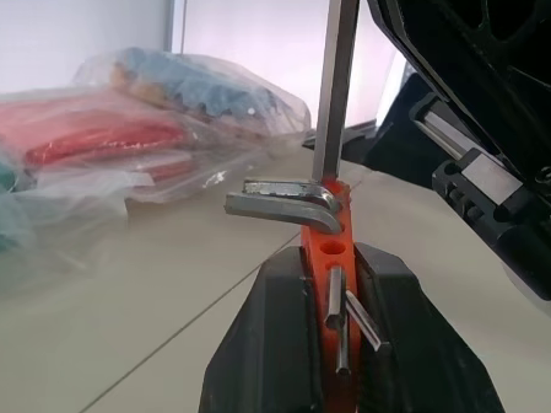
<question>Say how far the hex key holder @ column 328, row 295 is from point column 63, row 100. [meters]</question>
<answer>0.579 meters.</answer>
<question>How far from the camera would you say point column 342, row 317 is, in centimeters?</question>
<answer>7.2 centimeters.</answer>
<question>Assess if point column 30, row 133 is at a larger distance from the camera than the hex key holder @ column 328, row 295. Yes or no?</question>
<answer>Yes.</answer>
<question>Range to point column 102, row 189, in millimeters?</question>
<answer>373 millimeters.</answer>
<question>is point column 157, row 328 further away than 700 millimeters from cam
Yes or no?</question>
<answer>No.</answer>
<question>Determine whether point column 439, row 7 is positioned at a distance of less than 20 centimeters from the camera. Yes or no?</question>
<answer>Yes.</answer>
